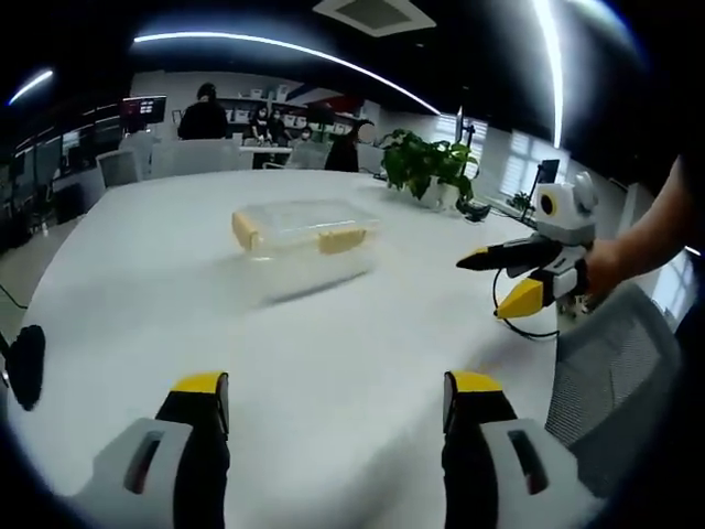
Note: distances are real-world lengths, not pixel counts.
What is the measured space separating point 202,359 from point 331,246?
6.37 inches

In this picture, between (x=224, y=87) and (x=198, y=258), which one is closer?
(x=198, y=258)

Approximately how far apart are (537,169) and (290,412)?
20.148 feet

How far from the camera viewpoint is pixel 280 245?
20.4 cm

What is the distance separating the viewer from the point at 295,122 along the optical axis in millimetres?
4934

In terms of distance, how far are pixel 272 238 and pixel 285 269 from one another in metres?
0.035

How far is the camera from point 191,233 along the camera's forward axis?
0.332 metres

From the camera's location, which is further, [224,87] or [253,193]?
[224,87]

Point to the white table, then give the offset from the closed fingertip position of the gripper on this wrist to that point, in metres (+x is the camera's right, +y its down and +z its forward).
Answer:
(331, 353), offset (-0.011, 0.024, 0.066)

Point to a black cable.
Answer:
[538,334]

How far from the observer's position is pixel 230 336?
182mm

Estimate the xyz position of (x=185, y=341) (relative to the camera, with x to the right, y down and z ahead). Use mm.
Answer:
(-142, 66, 161)

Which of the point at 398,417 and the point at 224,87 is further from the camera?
the point at 224,87

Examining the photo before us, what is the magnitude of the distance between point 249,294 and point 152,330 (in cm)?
11.5

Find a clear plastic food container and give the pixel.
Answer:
(305, 245)

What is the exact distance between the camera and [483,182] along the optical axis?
464.0 centimetres

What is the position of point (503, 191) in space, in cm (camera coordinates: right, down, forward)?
(367.1, -175.1, 435.5)

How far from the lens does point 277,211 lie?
256 millimetres

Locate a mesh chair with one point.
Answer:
[617,375]

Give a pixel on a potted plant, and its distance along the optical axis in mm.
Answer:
(432,168), 710 mm

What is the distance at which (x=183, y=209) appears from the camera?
0.421 metres

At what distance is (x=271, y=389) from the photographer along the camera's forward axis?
0.148 meters
